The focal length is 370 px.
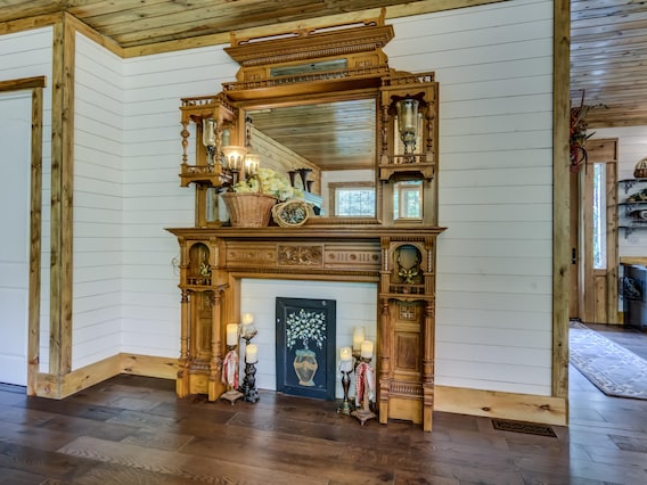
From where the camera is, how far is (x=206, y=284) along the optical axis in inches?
109

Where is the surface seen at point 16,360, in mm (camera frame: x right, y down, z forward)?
(-2440, 937, 2904)

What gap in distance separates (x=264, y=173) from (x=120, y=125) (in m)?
1.50

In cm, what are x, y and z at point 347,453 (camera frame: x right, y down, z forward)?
(13, 115, 204)

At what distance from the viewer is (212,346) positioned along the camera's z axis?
2755 millimetres

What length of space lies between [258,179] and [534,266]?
6.49 ft

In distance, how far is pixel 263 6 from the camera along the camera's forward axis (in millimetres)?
2654

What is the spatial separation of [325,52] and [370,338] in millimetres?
2091

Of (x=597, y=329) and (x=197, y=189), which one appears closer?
(x=197, y=189)

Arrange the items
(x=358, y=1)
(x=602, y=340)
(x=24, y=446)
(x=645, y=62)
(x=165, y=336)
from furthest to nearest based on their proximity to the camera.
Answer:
(x=602, y=340) → (x=645, y=62) → (x=165, y=336) → (x=358, y=1) → (x=24, y=446)

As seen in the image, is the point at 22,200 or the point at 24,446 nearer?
the point at 24,446

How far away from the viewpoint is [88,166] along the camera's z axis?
292 cm

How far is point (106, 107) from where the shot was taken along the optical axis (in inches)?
121

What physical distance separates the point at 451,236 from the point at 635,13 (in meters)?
2.27

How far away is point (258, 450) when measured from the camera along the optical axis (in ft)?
6.74

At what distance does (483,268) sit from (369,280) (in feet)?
2.52

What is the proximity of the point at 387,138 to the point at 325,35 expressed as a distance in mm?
888

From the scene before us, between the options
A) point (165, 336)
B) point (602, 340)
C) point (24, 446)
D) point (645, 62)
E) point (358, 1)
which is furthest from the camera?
point (602, 340)

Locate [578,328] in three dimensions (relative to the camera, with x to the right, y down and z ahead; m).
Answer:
(3.45, 1.17, 5.16)

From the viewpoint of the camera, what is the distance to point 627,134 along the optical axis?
17.8 ft

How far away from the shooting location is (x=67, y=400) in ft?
8.69

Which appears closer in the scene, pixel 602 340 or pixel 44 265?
pixel 44 265

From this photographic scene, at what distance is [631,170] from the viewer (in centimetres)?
542
